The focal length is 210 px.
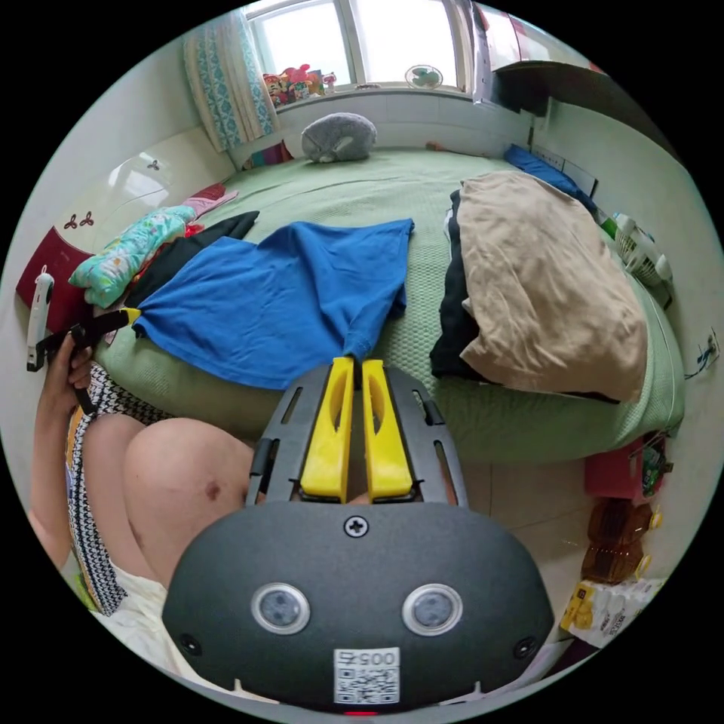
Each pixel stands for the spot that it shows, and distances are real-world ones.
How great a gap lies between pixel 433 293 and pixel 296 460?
0.276 metres

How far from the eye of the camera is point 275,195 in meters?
0.585

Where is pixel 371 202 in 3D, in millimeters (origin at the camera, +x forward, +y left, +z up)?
(431, -29, 404)

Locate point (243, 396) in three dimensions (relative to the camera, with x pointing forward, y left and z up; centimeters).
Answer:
(26.7, 16.2, -4.1)

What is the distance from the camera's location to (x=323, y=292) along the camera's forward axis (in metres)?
0.270

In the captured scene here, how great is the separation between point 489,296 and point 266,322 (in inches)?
10.66

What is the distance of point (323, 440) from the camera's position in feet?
0.240

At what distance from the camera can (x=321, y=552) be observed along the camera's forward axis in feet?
0.127

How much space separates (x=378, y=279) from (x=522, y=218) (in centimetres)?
20.5

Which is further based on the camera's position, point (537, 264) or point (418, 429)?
point (537, 264)

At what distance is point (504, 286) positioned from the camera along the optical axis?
16.2 cm

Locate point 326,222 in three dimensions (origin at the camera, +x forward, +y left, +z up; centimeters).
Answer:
(40.6, 7.3, 32.0)

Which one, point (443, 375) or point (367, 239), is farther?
point (367, 239)

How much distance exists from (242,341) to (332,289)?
0.472 ft

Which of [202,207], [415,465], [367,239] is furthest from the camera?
[202,207]

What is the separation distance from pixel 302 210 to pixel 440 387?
0.546 metres

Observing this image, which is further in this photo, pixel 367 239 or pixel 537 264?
pixel 367 239

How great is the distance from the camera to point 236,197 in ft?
2.392

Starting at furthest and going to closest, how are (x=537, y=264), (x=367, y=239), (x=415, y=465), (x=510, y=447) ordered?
(x=367, y=239) → (x=510, y=447) → (x=537, y=264) → (x=415, y=465)

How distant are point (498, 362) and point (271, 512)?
0.185 meters

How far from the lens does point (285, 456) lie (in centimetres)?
6.7

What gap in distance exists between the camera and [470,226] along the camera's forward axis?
18.9 centimetres

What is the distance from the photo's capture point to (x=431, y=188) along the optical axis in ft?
1.458
